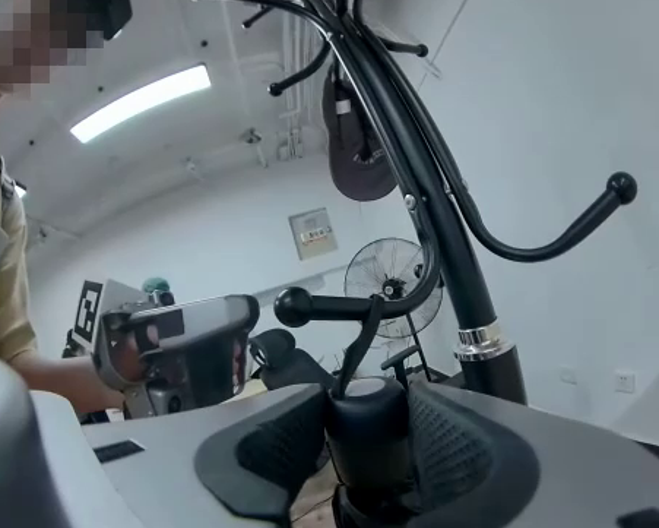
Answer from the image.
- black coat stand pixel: (456, 269)
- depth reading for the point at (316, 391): 0.10m
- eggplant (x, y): Not visible
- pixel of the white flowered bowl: No white flowered bowl visible
